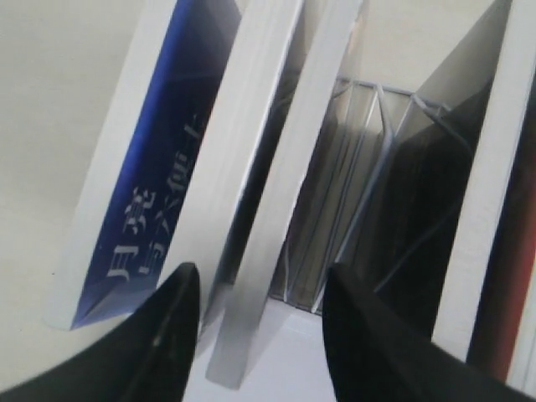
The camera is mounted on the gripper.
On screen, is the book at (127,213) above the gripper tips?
yes
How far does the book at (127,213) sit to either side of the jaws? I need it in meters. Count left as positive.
+0.049
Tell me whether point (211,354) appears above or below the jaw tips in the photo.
below
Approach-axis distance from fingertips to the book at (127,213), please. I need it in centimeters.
3.4
